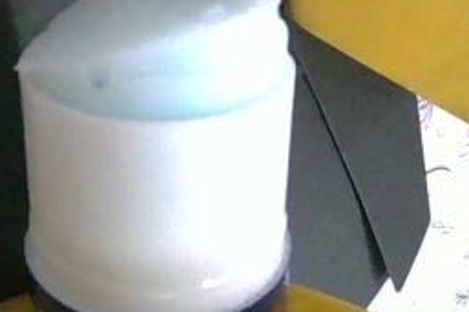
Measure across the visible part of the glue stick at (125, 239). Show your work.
Real size ≈ 2.4 cm
Edge pixels: (26, 239), (287, 239)
Size in the image = 287 - 26 = 261 px
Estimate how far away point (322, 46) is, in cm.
13.7
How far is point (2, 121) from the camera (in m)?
0.085
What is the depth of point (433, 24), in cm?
10.5
